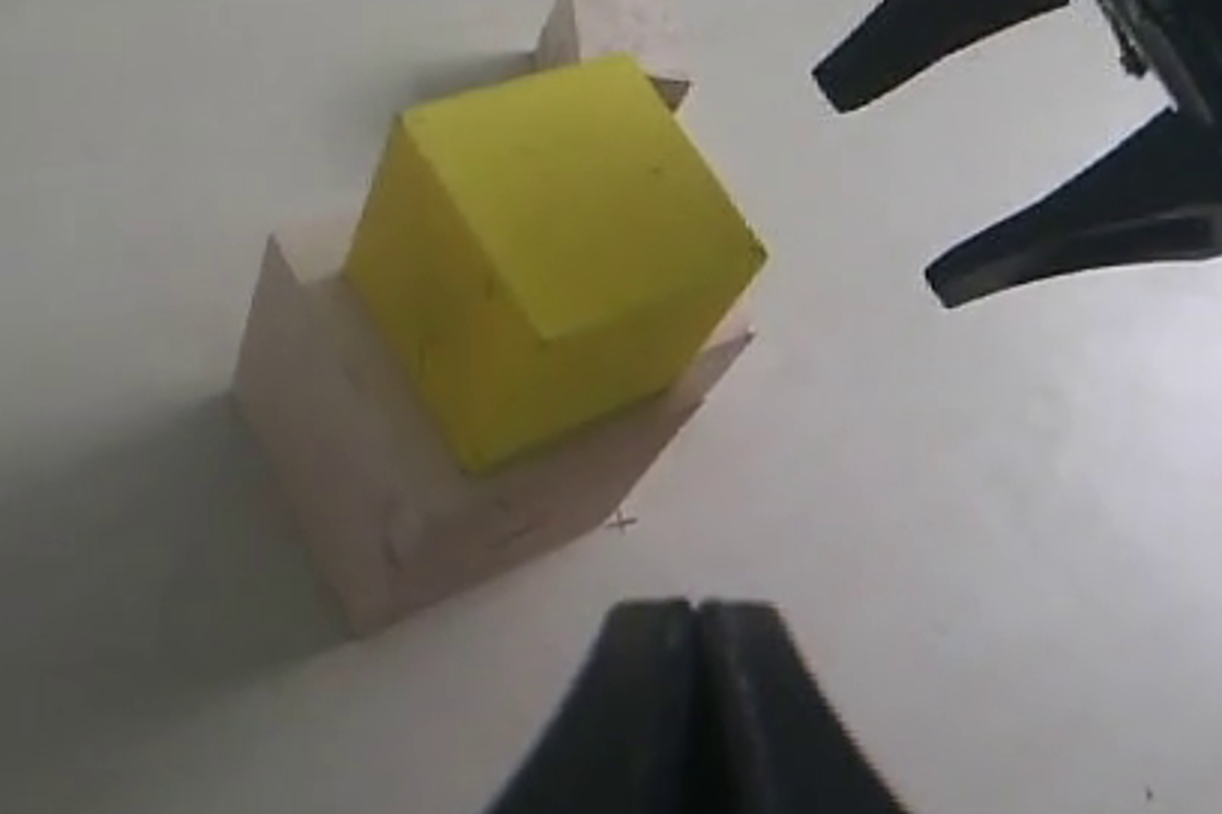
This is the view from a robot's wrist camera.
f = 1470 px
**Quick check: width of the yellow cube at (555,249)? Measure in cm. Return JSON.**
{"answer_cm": 7.9}

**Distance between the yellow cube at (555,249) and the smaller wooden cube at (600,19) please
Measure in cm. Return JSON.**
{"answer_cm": 19.1}

